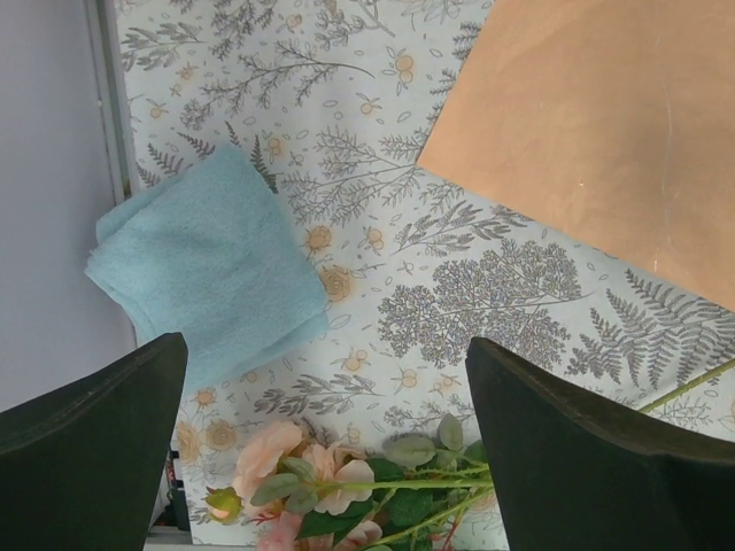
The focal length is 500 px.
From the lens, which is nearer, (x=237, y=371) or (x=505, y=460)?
(x=505, y=460)

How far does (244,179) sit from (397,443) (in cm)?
24.4

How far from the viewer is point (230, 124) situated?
1.297ft

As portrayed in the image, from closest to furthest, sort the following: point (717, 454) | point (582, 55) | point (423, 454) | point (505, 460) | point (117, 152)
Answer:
point (717, 454) < point (505, 460) < point (582, 55) < point (423, 454) < point (117, 152)

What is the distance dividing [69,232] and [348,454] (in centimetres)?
29.5

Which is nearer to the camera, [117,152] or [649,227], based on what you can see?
[649,227]

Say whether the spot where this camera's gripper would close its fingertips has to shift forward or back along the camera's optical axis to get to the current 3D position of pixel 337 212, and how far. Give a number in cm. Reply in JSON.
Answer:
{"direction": "forward", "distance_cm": 24.5}

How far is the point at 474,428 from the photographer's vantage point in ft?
1.315

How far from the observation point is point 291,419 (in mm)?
419

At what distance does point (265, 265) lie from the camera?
0.372 metres

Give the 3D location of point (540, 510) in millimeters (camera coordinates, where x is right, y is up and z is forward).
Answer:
(34, -46, 99)

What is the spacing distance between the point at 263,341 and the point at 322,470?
10.8cm

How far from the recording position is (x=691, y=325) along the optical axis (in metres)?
0.373

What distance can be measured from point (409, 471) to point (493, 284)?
0.162 meters

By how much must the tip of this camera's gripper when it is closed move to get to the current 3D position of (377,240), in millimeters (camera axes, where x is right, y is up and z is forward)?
(19, 48, 244)

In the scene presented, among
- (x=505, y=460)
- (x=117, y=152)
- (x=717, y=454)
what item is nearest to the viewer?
(x=717, y=454)

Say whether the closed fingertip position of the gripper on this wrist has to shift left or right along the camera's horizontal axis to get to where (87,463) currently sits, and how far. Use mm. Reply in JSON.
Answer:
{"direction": "left", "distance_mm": 39}

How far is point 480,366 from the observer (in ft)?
0.451

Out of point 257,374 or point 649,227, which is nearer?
point 649,227

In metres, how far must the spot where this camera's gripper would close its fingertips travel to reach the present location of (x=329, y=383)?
0.273

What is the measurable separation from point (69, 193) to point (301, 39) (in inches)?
8.96

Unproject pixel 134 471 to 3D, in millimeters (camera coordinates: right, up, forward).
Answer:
(-52, -44, 107)

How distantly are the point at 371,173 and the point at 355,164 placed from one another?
1.5cm

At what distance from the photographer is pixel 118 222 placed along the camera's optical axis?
0.397m

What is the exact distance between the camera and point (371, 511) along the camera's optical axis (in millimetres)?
374

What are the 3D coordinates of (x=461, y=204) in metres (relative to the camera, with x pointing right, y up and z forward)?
(0.070, 0.054, 0.381)

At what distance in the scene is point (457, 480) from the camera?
14.97 inches
